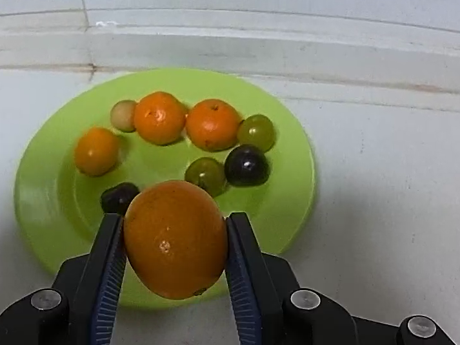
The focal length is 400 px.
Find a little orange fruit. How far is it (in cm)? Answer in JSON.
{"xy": [159, 117], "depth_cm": 29.6}
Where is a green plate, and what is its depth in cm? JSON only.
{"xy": [59, 214], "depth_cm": 26.5}
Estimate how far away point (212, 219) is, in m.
0.108
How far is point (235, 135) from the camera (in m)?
0.289
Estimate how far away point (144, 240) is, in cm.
10.5
